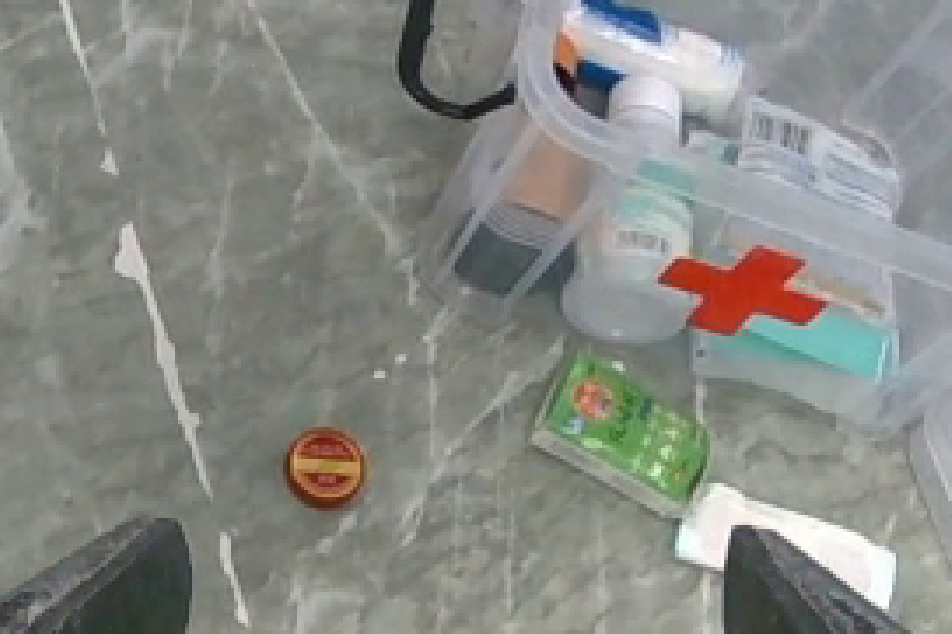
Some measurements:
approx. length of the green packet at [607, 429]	6.0 centimeters.
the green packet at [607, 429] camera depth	47.5 centimeters.
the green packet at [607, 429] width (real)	3.7 centimeters.
